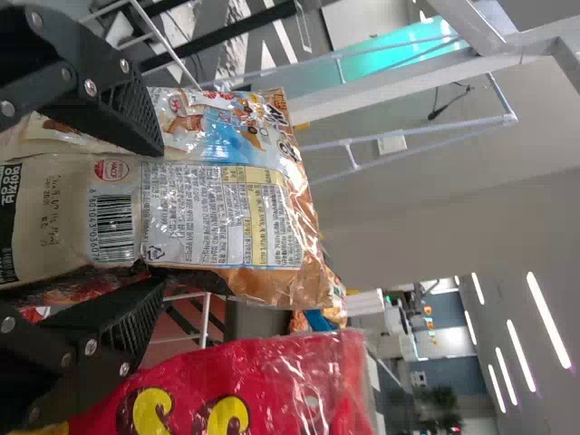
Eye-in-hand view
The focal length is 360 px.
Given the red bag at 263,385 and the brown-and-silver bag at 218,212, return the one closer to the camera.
red bag
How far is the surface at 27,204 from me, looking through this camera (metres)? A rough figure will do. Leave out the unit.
0.16
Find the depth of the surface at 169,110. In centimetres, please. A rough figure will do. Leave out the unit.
19
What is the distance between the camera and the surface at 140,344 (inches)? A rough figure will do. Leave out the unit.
6
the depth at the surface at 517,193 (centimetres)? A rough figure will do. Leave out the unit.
133
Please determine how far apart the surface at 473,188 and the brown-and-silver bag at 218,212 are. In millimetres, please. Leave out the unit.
1352
